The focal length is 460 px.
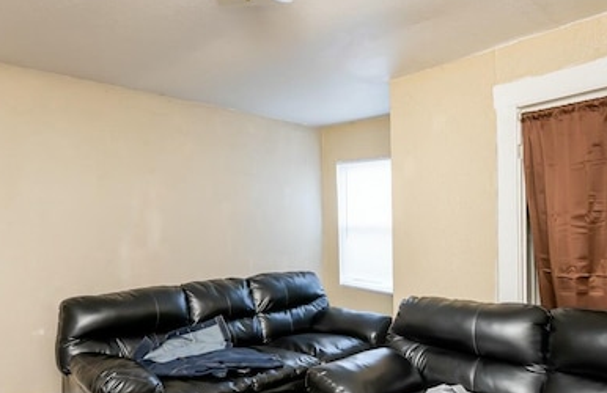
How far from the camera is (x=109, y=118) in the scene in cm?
347

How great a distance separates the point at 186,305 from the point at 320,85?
1938mm

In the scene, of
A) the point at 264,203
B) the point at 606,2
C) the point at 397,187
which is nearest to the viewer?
the point at 606,2

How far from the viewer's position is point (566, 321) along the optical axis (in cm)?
219

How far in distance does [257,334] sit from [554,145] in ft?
7.78

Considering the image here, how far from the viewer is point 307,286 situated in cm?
404

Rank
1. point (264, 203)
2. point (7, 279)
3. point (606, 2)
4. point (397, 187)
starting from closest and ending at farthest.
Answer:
point (606, 2)
point (7, 279)
point (397, 187)
point (264, 203)

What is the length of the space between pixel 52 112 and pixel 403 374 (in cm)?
285

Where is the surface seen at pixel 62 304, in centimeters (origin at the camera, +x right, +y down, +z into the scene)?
(-157, 70, 286)

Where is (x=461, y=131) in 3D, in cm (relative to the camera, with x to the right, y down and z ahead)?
(104, -42, 316)

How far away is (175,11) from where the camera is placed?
233cm

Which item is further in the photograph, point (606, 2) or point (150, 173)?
point (150, 173)

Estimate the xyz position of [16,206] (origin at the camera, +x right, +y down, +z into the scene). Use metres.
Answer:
(-1.91, 0.07, 2.98)

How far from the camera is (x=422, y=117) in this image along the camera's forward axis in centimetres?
338

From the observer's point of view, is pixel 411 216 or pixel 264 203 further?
pixel 264 203

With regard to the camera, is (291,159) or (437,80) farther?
(291,159)

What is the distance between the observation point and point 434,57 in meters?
3.12

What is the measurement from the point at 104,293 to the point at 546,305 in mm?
2995

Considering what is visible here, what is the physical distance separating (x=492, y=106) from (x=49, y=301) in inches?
127

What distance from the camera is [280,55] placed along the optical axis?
2.96 meters

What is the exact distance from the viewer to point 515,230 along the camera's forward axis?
2879 mm

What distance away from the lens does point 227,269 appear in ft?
13.7

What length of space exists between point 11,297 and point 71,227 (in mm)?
603
